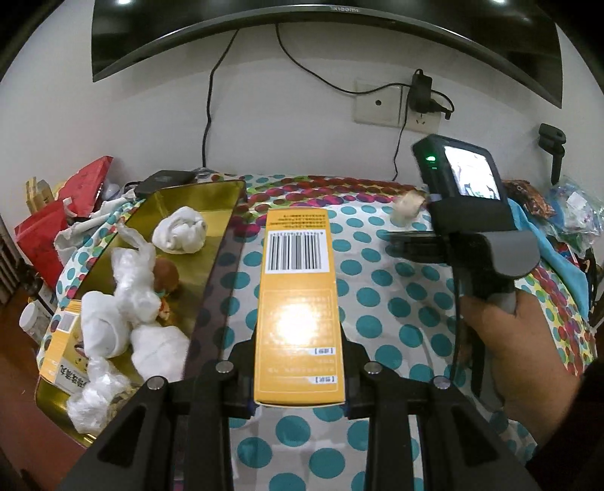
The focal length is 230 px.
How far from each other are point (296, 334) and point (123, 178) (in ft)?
2.183

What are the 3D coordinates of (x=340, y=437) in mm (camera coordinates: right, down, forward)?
(30, 124, 127)

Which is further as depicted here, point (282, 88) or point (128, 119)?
point (128, 119)

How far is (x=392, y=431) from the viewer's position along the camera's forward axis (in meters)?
0.045

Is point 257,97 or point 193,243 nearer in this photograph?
point 193,243

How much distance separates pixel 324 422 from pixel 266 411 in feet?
0.141

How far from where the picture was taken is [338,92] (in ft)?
1.077

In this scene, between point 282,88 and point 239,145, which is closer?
point 282,88

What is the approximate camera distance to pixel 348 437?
126 mm

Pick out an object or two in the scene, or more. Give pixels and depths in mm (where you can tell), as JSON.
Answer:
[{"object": "long orange box", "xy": [298, 302], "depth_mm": 84}, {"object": "small box", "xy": [406, 206]}, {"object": "gold tray", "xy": [211, 196], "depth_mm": 316}]

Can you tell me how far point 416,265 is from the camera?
0.253 metres

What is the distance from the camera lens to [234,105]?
0.359 metres

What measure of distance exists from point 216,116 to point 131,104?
238 millimetres

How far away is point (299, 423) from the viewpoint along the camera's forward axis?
0.137 meters

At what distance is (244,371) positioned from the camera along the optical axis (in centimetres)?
7.6

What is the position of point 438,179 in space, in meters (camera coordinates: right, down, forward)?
(0.099, -0.057, 0.135)

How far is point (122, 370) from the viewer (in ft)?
0.493
